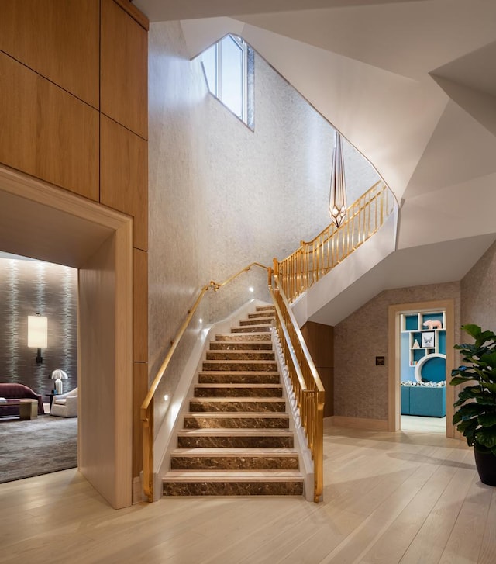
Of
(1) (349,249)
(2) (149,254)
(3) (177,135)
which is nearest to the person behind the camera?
(2) (149,254)

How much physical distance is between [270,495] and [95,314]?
2295 mm

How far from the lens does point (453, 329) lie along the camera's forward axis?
6.81 meters

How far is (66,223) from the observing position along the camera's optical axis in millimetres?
3301

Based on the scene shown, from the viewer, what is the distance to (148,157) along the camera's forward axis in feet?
14.3

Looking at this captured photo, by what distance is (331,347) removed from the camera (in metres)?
8.21

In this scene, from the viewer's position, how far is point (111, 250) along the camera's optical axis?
3.69 metres

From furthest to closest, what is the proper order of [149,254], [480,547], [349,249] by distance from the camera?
[349,249], [149,254], [480,547]

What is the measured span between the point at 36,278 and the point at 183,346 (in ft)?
22.3

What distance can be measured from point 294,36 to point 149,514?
4.18m

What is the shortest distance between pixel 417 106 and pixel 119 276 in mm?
3144

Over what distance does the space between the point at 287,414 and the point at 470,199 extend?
3.29 metres

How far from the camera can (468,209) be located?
5.25 metres

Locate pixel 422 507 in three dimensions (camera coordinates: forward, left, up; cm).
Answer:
(371, -148, -191)

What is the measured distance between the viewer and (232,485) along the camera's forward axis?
12.9 ft

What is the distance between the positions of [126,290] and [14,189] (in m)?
1.26

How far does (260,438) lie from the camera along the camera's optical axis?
180 inches

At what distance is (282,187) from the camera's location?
34.1ft

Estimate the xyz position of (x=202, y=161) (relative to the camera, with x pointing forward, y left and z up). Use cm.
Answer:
(713, 74, 196)

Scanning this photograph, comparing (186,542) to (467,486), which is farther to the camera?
(467,486)

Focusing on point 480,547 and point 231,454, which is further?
point 231,454

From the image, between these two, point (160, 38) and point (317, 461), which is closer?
point (317, 461)

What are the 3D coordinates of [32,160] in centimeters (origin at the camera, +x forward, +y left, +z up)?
(283, 140, 79)
